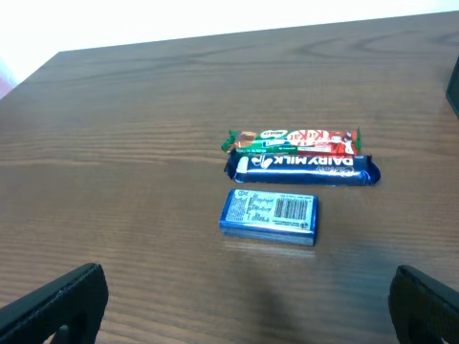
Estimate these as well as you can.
[request] What's the span of the KitKat bar @ [301, 142] along its longest direction? Give it in inches. A rough figure will do. Number only.
[reply] 5
[request] Is it the KitKat bar @ [301, 142] or the barcode packet @ [265, 215] that's closer to the camera?
[reply] barcode packet
[request] how wide the blue wrapper @ [277, 168] is? Give it in inches. A rough figure will do. Number only.
[reply] 1
[request] Is the barcode packet @ [265, 215]'s width under 0.7 inches? Return a boolean.
[reply] False
